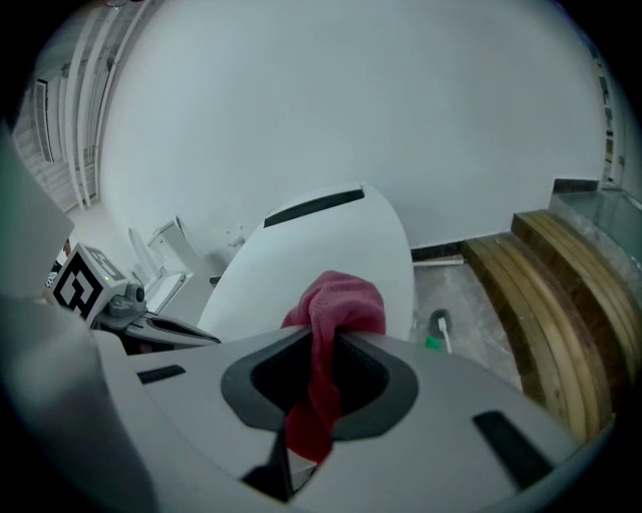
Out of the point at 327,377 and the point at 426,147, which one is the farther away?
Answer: The point at 426,147
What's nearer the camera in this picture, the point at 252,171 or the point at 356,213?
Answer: The point at 356,213
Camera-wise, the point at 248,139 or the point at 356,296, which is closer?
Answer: The point at 356,296
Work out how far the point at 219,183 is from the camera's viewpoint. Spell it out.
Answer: Seventy-one centimetres
